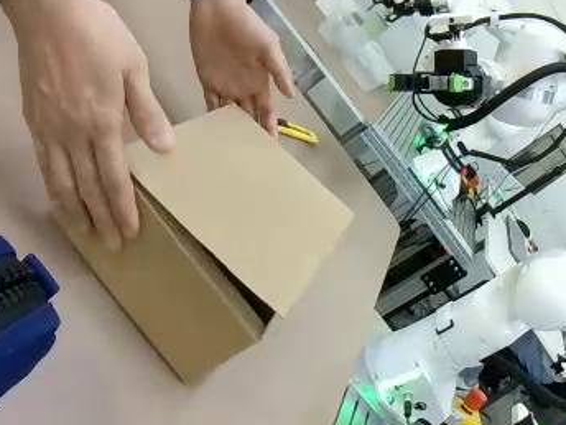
Q: For this image, determine the depth of the surface at (13, 391). (in inches) Format: JSON
A: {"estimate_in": 14.3}
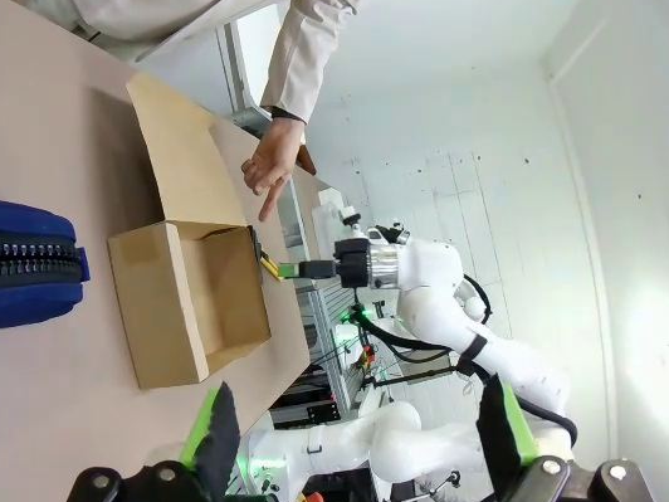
Q: For this image, determine the depth of the surface at (591, 160). (in inches) Format: JSON
A: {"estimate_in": 113.8}
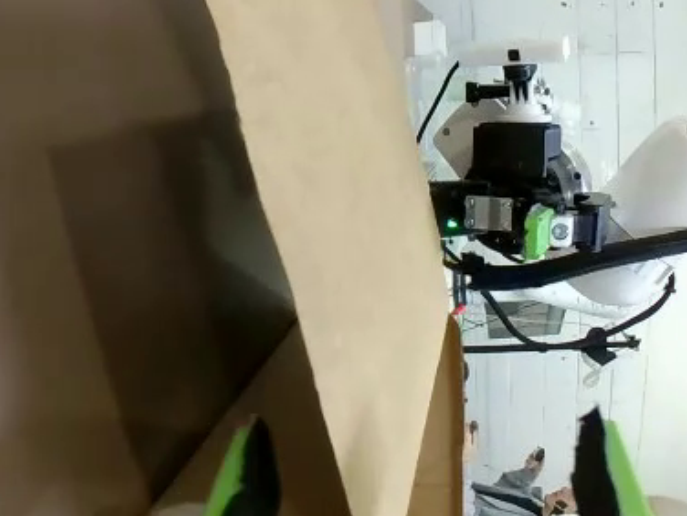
Q: For this image, determine the depth of the surface at (132, 489). (in inches) Format: JSON
A: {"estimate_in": 8.1}
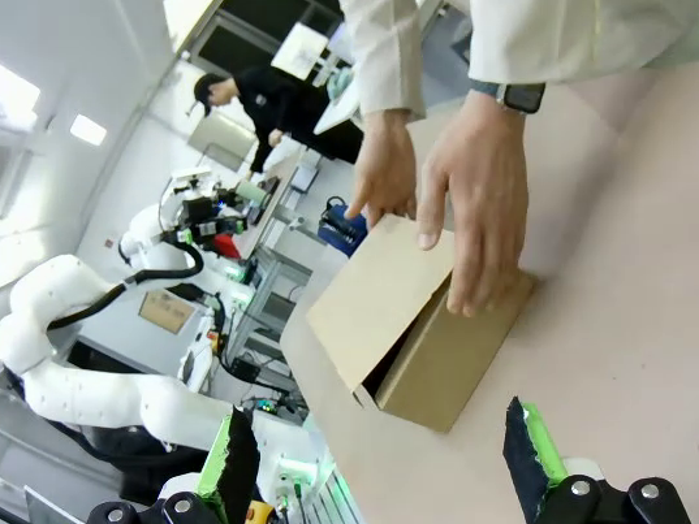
Q: For this image, determine the depth of the surface at (236, 56). (in inches) Format: JSON
A: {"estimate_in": 223.7}
